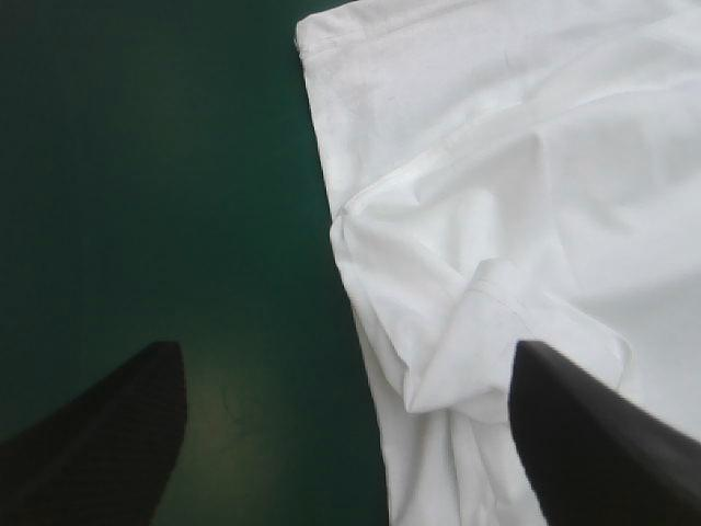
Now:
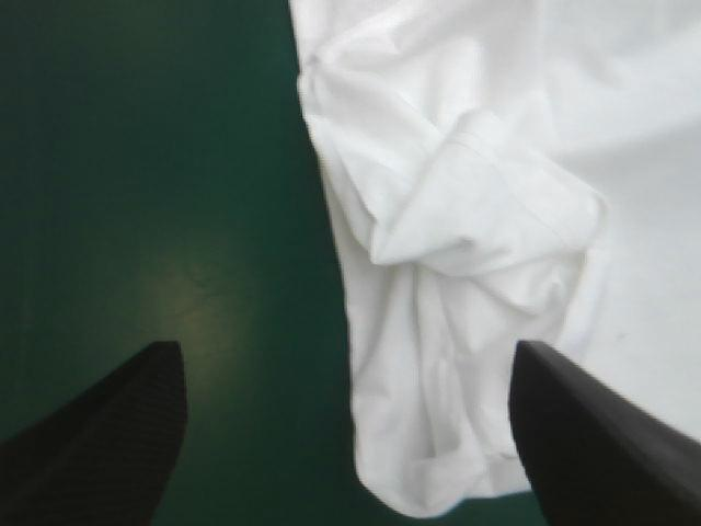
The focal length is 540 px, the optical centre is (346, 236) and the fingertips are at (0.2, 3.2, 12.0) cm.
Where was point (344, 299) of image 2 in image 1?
[381, 445]
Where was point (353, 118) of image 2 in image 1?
[381, 266]
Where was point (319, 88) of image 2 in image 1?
[348, 237]
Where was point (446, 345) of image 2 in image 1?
[485, 493]
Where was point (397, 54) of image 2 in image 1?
[418, 205]
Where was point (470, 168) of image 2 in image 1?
[493, 316]
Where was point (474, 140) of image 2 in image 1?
[495, 289]
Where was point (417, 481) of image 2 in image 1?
out of view
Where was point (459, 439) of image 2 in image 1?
out of view
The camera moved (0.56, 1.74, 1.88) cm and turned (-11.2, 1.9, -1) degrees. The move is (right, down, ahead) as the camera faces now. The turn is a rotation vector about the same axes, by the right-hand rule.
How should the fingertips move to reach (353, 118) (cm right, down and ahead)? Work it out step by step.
Same point in image 1: (381, 266)
Lens distortion: small
Without the rotation = (381, 266) rotated by (11.2, -1.9, 1) degrees = (364, 160)
Shift in y = 160 - 118 = 42 px
Pixels from centre = 160 - 236 = -76 px
Depth = (focal length · move down - pixels from centre · move ahead) / shift = (540 · 1.74 - (-76) · 1.88) / 42 = (939.6 - (-142.88)) / 42 = 1082.48 / 42 = 25.8 cm
Right of the camera = (x - centre x) · depth / focal length = (353 - 346) · 25.8 / 540 = 0.3 cm
Down from the camera = (y - centre y) · depth / focal length = (118 - 236) · 25.8 / 540 = -5.6 cm
From the fingertips = (right, down, depth) - fingertips = (0.3, -5.6, 25.8) - (0.2, 3.2, 12.0) = (0.1, -8.8, 13.8) cm
Is that point where the fingertips would close? no
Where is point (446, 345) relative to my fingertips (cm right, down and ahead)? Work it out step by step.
Same point in image 1: (485, 493)
Lens distortion: small, but the parallax is too slight for a reliable depth
Depth by eye ≈ 26.3 cm
Right of the camera = (x - centre x) · depth / focal length = (446 - 346) · 26.3 / 540 = 4.9 cm
Down from the camera = (y - centre y) · depth / focal length = (345 - 236) · 26.3 / 540 = 5.3 cm
From the fingertips = (right, down, depth) - fingertips = (4.9, 5.3, 26.3) - (0.2, 3.2, 12.0) = (4.7, 2.1, 14.3) cm
Is that point where the fingertips would close? no
